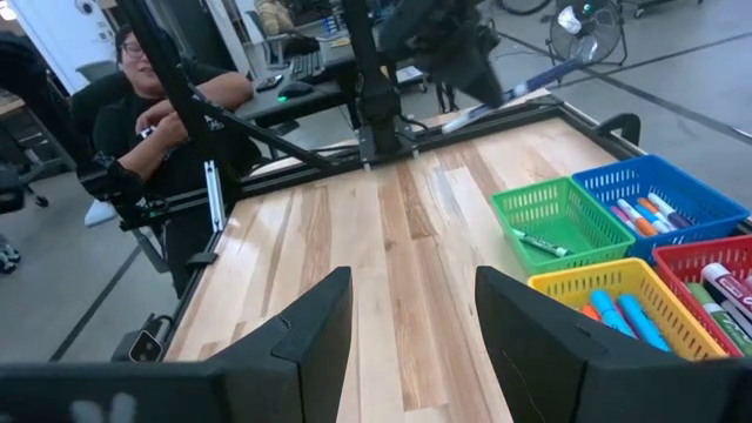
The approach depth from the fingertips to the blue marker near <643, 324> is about 192 millimeters.
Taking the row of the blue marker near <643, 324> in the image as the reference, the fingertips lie above it.
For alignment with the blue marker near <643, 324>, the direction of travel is right.
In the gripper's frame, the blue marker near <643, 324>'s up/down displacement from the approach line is 162 millimeters down.
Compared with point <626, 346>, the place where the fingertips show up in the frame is higher.
